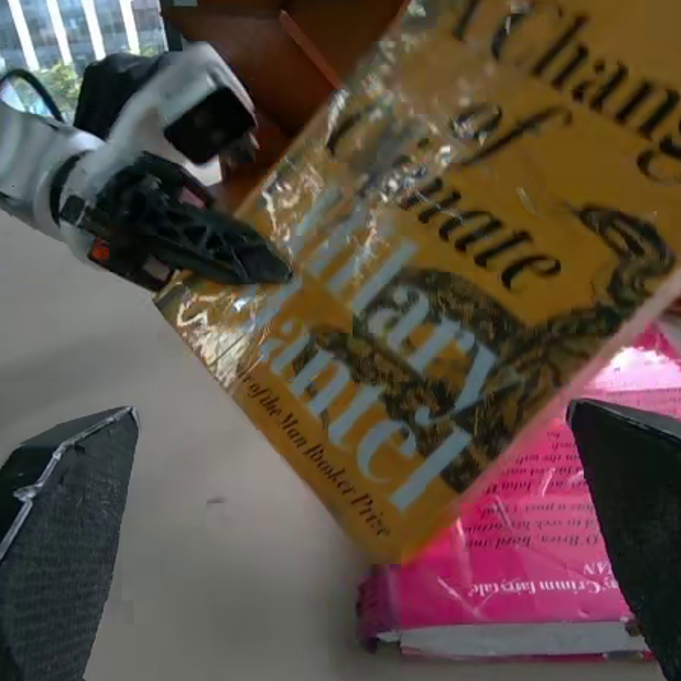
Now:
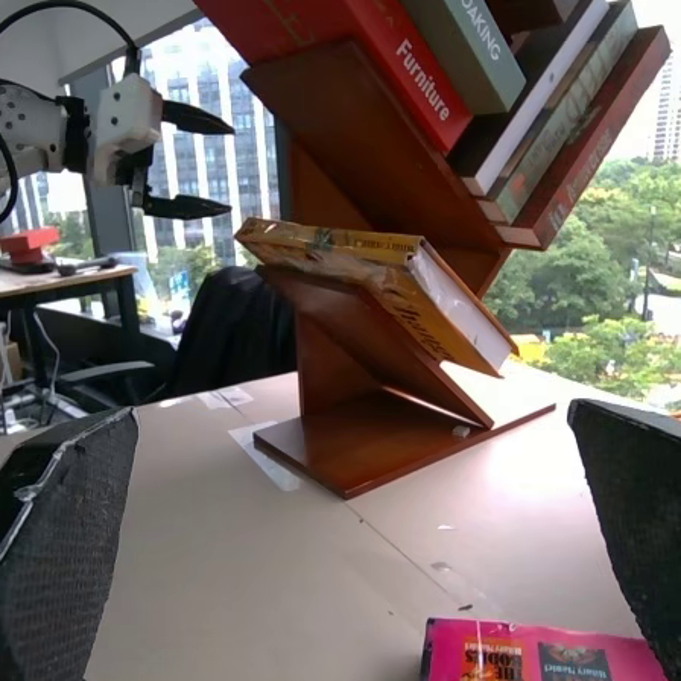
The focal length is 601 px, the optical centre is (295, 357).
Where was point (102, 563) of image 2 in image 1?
on the gripper
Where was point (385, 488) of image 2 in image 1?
hidden
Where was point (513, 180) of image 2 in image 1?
out of view
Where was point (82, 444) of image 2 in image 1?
on the gripper
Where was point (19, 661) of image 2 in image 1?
on the gripper
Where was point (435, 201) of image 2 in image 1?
out of view
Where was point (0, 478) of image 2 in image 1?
on the gripper
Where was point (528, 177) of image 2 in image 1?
out of view
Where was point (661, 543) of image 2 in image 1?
on the gripper
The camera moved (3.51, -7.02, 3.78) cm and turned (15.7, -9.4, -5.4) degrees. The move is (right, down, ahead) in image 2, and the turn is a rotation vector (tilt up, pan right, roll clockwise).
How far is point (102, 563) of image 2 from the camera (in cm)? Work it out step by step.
In image 1: it moves with the camera, so can't triangulate
Estimated depth ≈ 8.5 cm
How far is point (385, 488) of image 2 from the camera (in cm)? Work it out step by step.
In image 1: hidden, so can't triangulate
Estimated depth ≈ 49.8 cm
